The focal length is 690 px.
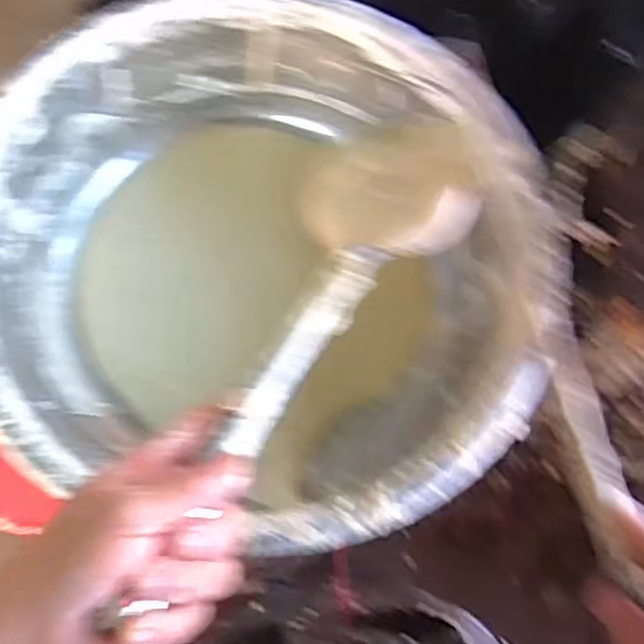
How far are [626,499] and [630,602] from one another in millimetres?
51

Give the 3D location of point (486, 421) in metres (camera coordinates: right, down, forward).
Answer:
(0.140, 0.085, 0.617)

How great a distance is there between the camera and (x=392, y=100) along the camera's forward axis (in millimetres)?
805

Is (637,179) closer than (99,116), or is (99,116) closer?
(637,179)

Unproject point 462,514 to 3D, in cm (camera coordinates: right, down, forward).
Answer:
(26.3, 36.5, 136.3)

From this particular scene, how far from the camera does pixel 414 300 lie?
2.631 feet

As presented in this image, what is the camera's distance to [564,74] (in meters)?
1.10

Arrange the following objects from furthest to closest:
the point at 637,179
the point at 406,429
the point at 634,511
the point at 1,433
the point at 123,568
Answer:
the point at 406,429, the point at 637,179, the point at 1,433, the point at 634,511, the point at 123,568

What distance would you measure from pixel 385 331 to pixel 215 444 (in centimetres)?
50.3

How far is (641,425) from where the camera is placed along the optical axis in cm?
82.5

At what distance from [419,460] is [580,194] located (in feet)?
1.00

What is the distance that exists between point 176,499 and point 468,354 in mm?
484

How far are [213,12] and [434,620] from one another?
2.117 feet

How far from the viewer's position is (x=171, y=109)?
823mm

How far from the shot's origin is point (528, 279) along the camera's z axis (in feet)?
2.22

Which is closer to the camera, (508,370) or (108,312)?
(508,370)

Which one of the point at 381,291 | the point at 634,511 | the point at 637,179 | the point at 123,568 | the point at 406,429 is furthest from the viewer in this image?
the point at 381,291

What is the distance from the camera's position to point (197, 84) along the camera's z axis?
0.83 m

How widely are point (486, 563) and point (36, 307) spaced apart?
97.0 centimetres

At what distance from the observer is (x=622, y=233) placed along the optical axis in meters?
0.68

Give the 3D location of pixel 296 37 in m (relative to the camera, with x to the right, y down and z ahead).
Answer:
(-0.030, -0.332, 0.804)

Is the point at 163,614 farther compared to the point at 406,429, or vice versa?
the point at 406,429

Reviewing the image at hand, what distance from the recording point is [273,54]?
816 mm
